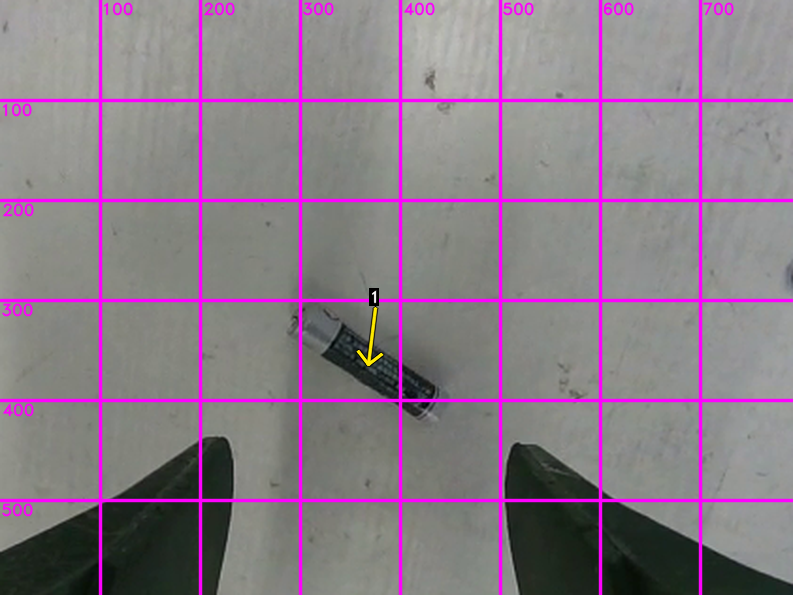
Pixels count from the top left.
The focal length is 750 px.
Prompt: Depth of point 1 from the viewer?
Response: The camera is 180 mm from point 1.

